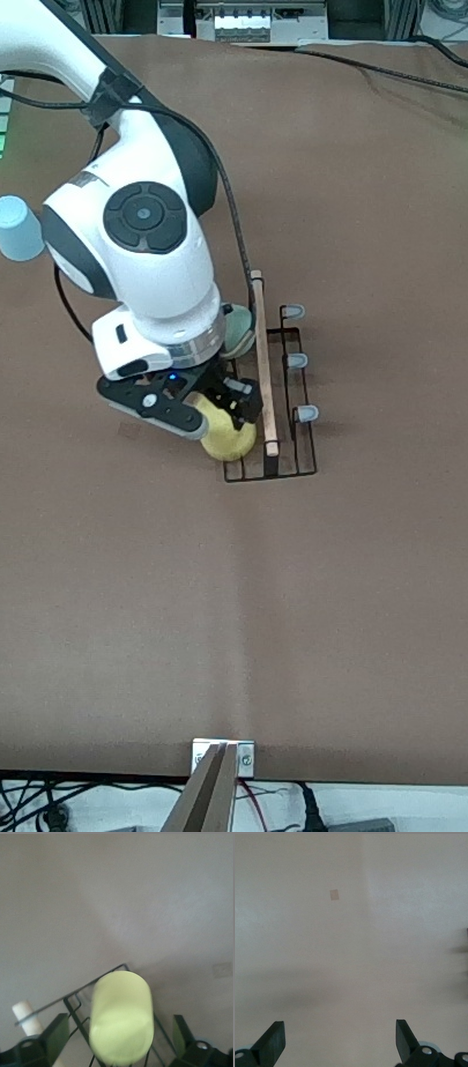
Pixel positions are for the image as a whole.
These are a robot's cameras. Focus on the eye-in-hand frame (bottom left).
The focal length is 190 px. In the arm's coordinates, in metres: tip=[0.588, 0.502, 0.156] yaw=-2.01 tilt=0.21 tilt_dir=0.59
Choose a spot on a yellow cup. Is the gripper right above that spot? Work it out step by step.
Yellow cup: pixel (121, 1016)
Spot straight below the gripper: (122, 1019)
Offset right in the picture ≈ -0.001 m
Offset up in the picture ≈ 0.003 m
Picture right, in the arm's axes = (cos(yaw), sin(yaw)) = (cos(-2.01), sin(-2.01)) = (-0.425, -0.905)
Picture up, in the arm's axes = (-sin(yaw), cos(yaw)) = (0.905, -0.425)
Move = offset right × picture right + offset up × picture up = -0.001 × (-0.425, -0.905) + 0.003 × (0.905, -0.425) = (0.003, 0.000) m
Target = tip + move = (0.588, 0.502) + (0.003, 0.000) = (0.591, 0.502) m
Length of the move = √(0.003² + 0.000²) = 0.003 m
Lined up (within 0.02 m)? 0.003 < 0.02, so yes
